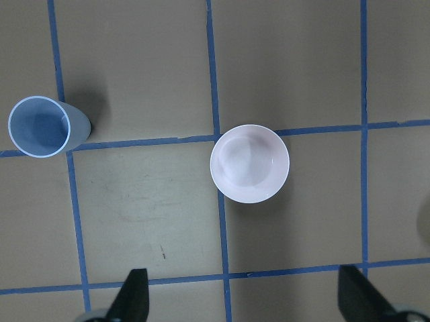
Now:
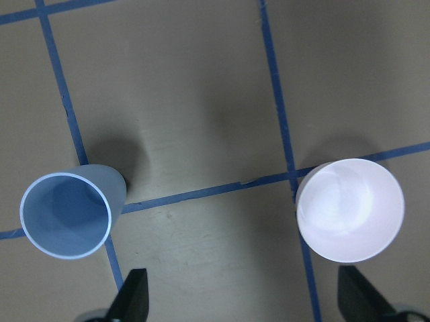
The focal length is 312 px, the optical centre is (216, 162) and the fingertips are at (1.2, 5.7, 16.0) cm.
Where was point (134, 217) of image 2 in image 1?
[93, 153]
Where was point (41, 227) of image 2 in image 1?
[22, 136]
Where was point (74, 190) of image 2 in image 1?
[50, 121]
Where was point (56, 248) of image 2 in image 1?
[28, 150]
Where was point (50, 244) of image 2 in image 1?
[24, 146]
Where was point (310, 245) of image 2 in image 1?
[220, 188]
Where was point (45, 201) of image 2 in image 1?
[28, 121]
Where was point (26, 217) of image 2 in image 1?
[12, 125]
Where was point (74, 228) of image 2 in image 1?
[45, 146]
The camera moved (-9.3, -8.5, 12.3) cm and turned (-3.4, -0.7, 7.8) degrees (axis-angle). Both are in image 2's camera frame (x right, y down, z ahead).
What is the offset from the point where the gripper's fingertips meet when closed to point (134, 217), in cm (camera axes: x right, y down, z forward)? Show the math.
In image 1: (93, 153)
Lens distortion: small
Corrected for the turn = (93, 153) rotated by (3.4, 0.7, -7.8) degrees = (96, 151)
Parallax in y = 151 - 217 = -66 px
Pixels from centre = 151 - 162 = -11 px
Depth = (focal length · move down - pixels from centre · move ahead) / parallax = (312 · (-8.5) - (-11) · 12.3) / (-66) = (-2652 - (-135.3)) / (-66) = -2516.7 / (-66) = 38.1 cm
Right of the camera = (x - centre x) · depth / focal length = (134 - 216) · 38.1 / 312 = -10.0 cm
Down from the camera = (y - centre y) · depth / focal length = (217 - 162) · 38.1 / 312 = 6.7 cm
From the fingertips = (right, down, depth) - fingertips = (-10.0, 6.7, 38.1) - (1.2, 5.7, 16.0) = (-11.2, 1.0, 22.1) cm
Would closing now pinch that exact spot? no
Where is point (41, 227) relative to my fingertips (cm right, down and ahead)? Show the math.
In image 1: (22, 136)
Lens distortion: small
Corrected for the turn = (22, 136) rotated by (3.4, 0.7, -7.8) degrees = (23, 144)
Parallax in y = 144 - 227 = -83 px
Pixels from centre = 144 - 162 = -18 px
Depth = (focal length · move down - pixels from centre · move ahead) / parallax = (312 · (-8.5) - (-18) · 12.3) / (-83) = (-2652 - (-221.4)) / (-83) = -2430.6 / (-83) = 29.3 cm
Right of the camera = (x - centre x) · depth / focal length = (41 - 216) · 29.3 / 312 = -16.4 cm
Down from the camera = (y - centre y) · depth / focal length = (227 - 162) · 29.3 / 312 = 6.1 cm
From the fingertips = (right, down, depth) - fingertips = (-16.4, 6.1, 29.3) - (1.2, 5.7, 16.0) = (-17.6, 0.4, 13.3) cm
Would closing now pinch that exact spot? no
